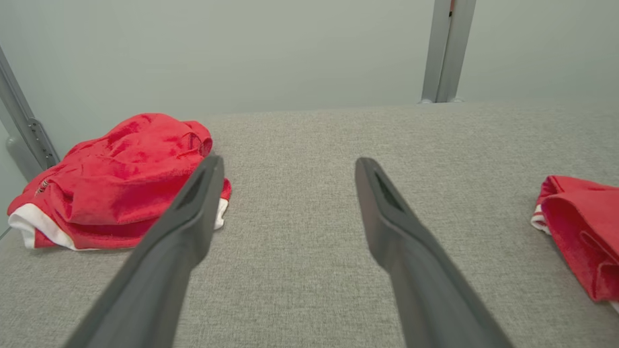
Operator: Of pixel <356, 56> and pixel <548, 117>, which sits deeper in the scene?
A. pixel <356, 56>
B. pixel <548, 117>
Robot: A
Operator: Length of the straight line joining the grey post at pixel <458, 17> and pixel <343, 159>?
A. 0.84 m
B. 1.38 m
C. 0.50 m
Robot: C
Operator: Need depth of the grey post at pixel <458, 17> from the camera.
A. 0.34 m
B. 0.18 m
C. 0.65 m
D. 0.09 m
Robot: C
Operator: what is distance of pixel <562, 78> to the camera
A. 0.72 m
B. 1.15 m
C. 1.84 m
D. 2.95 m
Robot: A
Operator: Out of pixel <287, 50> and pixel <343, 159>, which is closer in?
A. pixel <343, 159>
B. pixel <287, 50>
Robot: A
